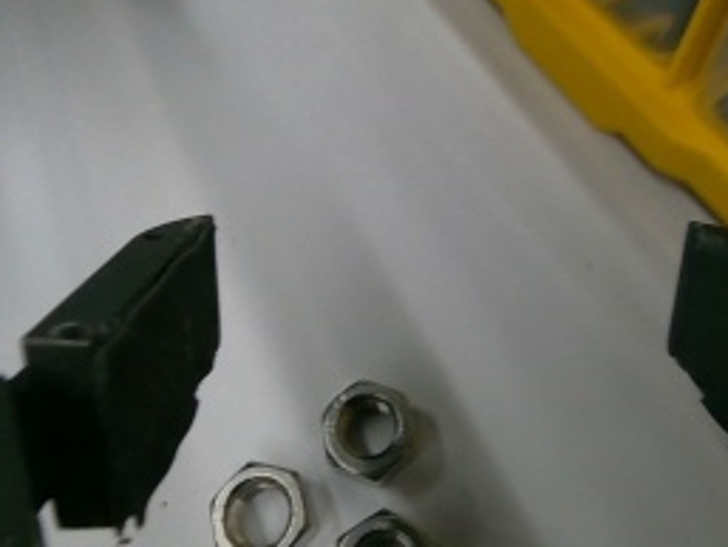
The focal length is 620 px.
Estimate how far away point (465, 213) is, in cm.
18.7
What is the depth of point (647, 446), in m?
0.149
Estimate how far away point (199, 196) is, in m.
0.198
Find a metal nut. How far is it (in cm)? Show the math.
Location: (366, 398)
Opposite edges: (353, 475), (383, 386)
Size in pixels = √((383 − 353)² + (475 − 386)²) = 94 px
True size ≈ 2.1 cm
Depth = focal length × true size ÷ size in pixels = 620 × 2.1 ÷ 94 = 13.9 cm
